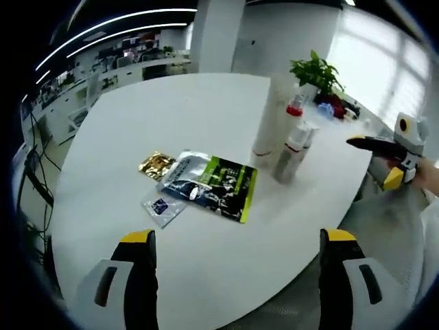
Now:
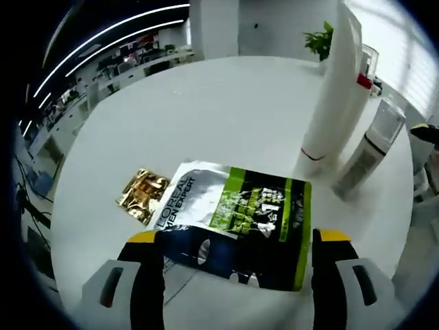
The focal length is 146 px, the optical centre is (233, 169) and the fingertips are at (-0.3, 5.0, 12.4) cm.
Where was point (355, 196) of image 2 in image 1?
[289, 181]
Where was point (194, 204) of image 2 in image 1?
[190, 171]
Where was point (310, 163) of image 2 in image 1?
[257, 158]
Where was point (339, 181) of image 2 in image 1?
[274, 169]
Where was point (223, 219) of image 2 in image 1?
[205, 179]
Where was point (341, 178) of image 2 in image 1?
[274, 167]
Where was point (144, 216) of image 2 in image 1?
[158, 176]
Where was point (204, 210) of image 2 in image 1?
[196, 174]
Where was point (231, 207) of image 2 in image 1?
[210, 175]
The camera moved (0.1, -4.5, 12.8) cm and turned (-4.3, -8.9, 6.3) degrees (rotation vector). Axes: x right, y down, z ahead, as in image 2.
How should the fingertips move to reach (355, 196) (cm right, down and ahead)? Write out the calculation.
In image 1: (289, 181)
Lens distortion: too large to triangulate
Depth by eye ~ 13.8 cm
Right of the camera ~ 16.0 cm
Down from the camera ~ 3.6 cm
From the fingertips = (right, down, depth) - fingertips = (16.0, 3.6, 13.8) - (-0.3, 5.0, 12.4) = (16.3, -1.4, 1.4) cm
Between the fingers? no
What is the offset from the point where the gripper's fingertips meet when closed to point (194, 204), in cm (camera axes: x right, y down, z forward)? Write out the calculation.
In image 1: (190, 171)
Lens distortion: small
Corrected for the turn = (190, 171) rotated by (4.3, 8.9, -6.3) degrees = (214, 163)
Shift in y = 163 - 204 = -41 px
Pixels from centre = 163 - 169 = -6 px
Depth = (focal length * move down - pixels from centre * move ahead) / shift = (146 * (-4.5) - (-6) * 12.8) / (-41) = (-657 - (-76.8)) / (-41) = -580.2 / (-41) = 14.2 cm
Right of the camera ~ -4.0 cm
Down from the camera ~ 3.6 cm
From the fingertips = (right, down, depth) - fingertips = (-4.0, 3.6, 14.2) - (-0.3, 5.0, 12.4) = (-3.7, -1.4, 1.8) cm
Between the fingers? no
